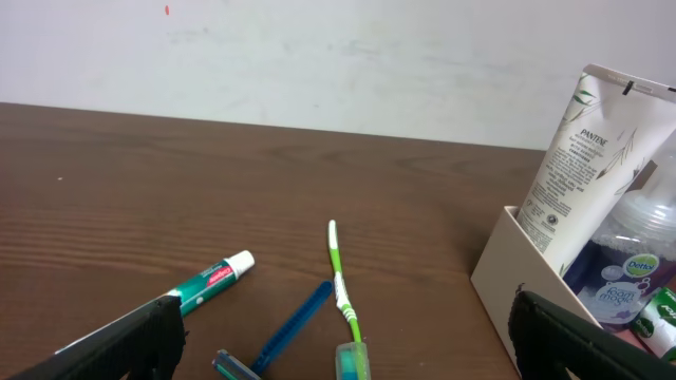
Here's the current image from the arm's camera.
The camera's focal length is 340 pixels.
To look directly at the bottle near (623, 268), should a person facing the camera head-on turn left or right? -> left
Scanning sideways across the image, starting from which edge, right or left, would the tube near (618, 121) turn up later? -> left
